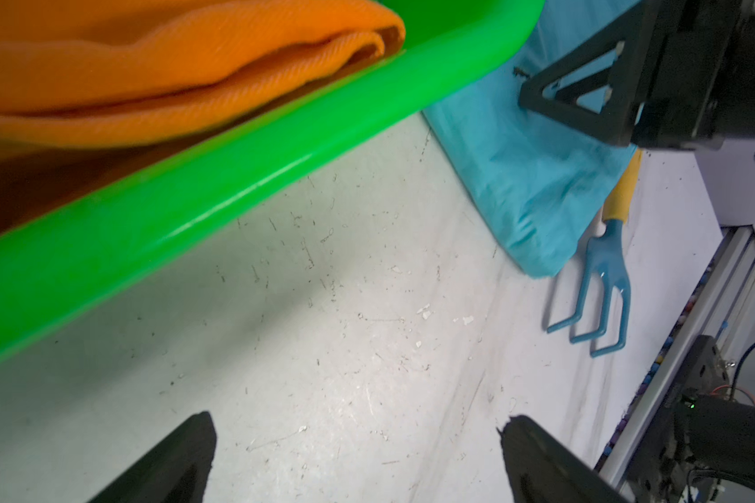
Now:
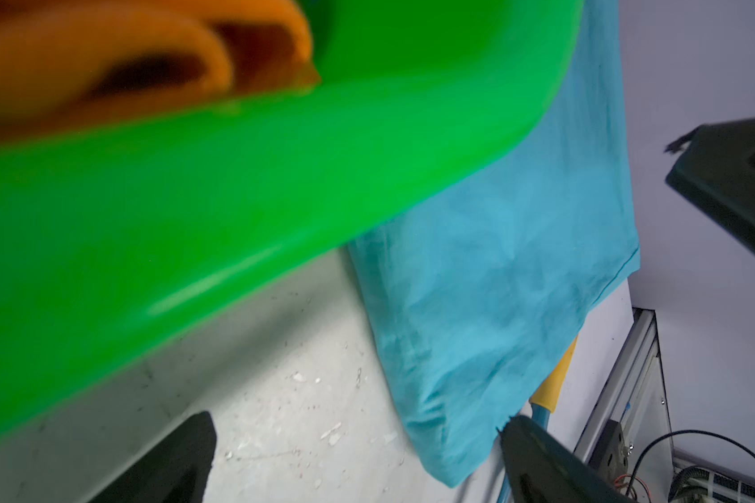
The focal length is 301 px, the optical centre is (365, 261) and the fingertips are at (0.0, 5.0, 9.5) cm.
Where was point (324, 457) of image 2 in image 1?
[421, 326]
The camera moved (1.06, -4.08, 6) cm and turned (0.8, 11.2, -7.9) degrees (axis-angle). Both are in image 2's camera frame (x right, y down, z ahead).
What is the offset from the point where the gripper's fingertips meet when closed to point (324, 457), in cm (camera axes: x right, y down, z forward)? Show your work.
In image 1: (421, 326)
Lens distortion: small
With the camera's turn undone = (421, 326) rotated by (-0.8, -11.2, 7.9) degrees = (352, 332)
Parallax in y = 332 − 457 = -125 px
Pixels from centre = 332 − 261 = 71 px
Depth = (focal length × move down − pixels from centre × move ahead) / parallax = (301 × (-4.08) − 71 × 6) / (-125) = (-1228.08 − 426) / (-125) = -1654.08 / (-125) = 13.2 cm
Right of the camera ≈ -1.8 cm
Down from the camera ≈ 8.0 cm
From the fingertips = (right, down, depth) − fingertips = (-1.8, 8.0, 13.2) − (0.0, 5.0, 9.5) = (-1.8, 3.0, 3.7) cm
If I closed now, would that point be between the fingertips? no
